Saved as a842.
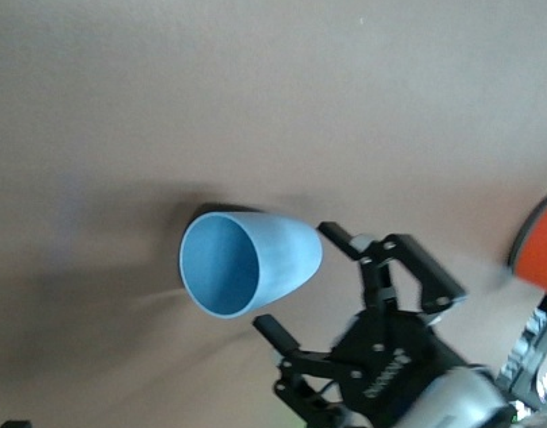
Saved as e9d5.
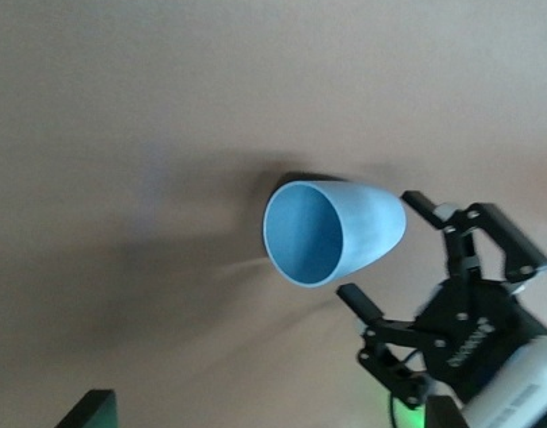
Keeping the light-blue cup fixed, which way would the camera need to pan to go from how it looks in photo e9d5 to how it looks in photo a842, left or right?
right
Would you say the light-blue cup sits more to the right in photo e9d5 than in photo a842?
yes
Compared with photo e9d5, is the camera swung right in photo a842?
yes
